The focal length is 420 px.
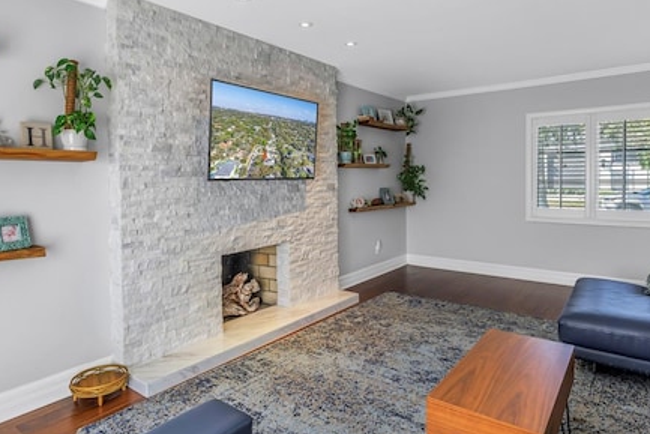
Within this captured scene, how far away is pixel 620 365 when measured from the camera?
264cm

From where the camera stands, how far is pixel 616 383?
2716 mm

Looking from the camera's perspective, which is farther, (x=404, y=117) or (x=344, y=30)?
(x=404, y=117)

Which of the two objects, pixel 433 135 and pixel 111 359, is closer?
pixel 111 359

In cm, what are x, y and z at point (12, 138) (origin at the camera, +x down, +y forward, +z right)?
(-45, 233, -177)

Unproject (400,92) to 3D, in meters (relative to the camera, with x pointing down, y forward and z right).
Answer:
(-1.73, 5.68, 1.03)

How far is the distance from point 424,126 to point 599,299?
11.6 ft

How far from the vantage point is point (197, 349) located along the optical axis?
310 cm

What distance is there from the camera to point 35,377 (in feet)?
8.24

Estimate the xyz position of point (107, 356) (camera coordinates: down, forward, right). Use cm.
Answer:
(92, 282, -145)

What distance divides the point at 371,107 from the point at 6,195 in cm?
395

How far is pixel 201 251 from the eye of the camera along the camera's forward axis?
125 inches

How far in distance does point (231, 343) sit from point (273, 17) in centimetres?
245

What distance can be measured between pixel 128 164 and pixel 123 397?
1.44 meters

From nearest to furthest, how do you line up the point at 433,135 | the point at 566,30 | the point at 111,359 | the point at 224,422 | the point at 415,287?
the point at 224,422
the point at 111,359
the point at 566,30
the point at 415,287
the point at 433,135

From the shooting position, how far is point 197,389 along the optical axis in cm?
269

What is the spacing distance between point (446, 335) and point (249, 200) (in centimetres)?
198

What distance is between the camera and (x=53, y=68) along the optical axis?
2409mm

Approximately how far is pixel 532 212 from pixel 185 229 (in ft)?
13.7

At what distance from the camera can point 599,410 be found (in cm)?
242

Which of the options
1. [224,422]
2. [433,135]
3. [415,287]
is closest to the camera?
[224,422]

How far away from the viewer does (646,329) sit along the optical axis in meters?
2.55

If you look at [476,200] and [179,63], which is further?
[476,200]
